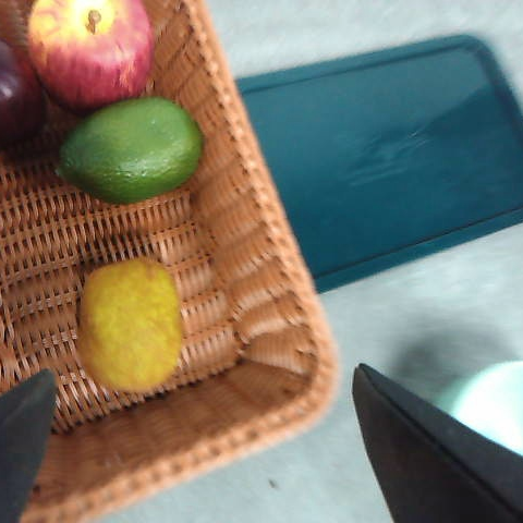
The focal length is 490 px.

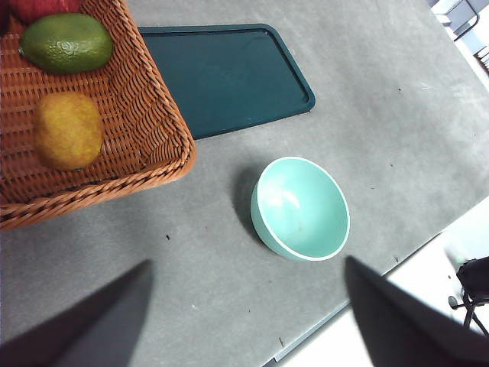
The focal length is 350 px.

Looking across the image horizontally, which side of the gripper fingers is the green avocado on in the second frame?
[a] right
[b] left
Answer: [b] left
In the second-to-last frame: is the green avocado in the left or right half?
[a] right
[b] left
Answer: [b] left
